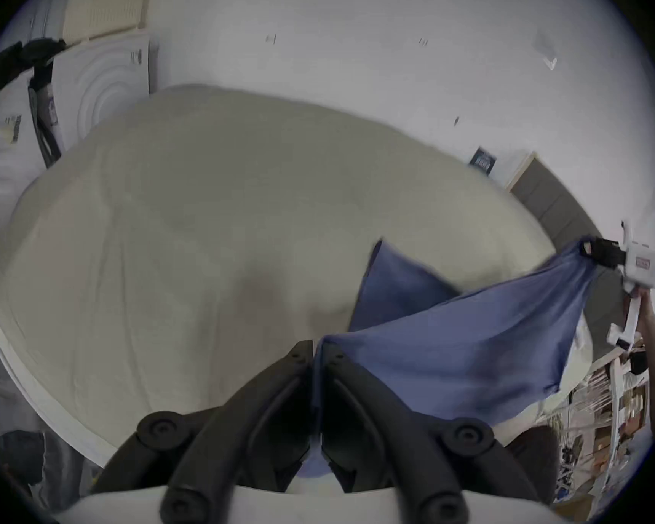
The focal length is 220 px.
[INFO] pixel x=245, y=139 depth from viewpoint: 41 cm.
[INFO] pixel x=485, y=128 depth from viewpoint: 83 cm.
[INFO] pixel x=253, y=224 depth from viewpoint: 28 cm.
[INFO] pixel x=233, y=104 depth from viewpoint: 55 cm.
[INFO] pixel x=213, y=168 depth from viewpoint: 32 cm.
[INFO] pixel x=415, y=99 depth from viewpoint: 78 cm.
